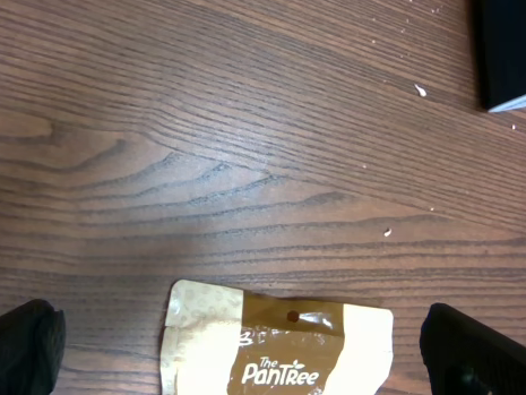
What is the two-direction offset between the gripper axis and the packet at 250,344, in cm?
1.1 cm right and 10.2 cm down
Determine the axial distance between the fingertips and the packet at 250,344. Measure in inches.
~3.3 in
